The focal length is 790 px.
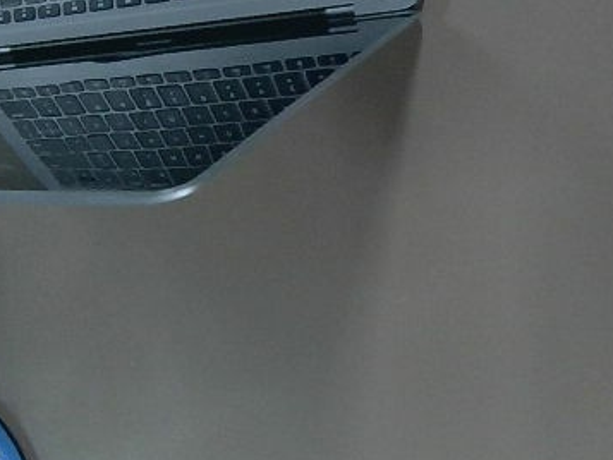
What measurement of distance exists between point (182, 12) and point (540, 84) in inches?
7.43

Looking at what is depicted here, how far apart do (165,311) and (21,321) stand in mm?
109

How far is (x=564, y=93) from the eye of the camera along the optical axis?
339mm

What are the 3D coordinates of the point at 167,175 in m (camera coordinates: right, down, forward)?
(-0.037, -0.014, 0.210)

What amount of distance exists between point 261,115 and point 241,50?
0.14 metres

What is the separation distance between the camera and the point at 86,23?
1.450 ft

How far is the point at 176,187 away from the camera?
197 millimetres

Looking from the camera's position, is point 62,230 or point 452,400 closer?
point 452,400

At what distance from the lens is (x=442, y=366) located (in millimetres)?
380

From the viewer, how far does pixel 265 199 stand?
1.356 ft

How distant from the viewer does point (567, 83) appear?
1.110ft

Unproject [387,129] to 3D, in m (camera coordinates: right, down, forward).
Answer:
(0.039, -0.048, 0.378)

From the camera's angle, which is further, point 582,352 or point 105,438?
point 105,438

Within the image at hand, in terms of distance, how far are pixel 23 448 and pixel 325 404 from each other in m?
0.21

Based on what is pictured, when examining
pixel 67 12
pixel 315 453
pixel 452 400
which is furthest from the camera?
pixel 67 12

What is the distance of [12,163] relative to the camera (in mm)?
250

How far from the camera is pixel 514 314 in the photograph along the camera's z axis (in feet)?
1.19

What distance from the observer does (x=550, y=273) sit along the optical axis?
351 mm

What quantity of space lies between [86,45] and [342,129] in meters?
0.16

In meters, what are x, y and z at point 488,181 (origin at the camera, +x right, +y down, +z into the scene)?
(0.083, -0.022, 0.359)

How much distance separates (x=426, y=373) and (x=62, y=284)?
22.7cm

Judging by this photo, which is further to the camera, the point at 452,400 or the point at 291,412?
the point at 291,412

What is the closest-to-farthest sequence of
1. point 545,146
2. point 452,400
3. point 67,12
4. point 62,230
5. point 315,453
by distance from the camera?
point 545,146
point 452,400
point 315,453
point 67,12
point 62,230
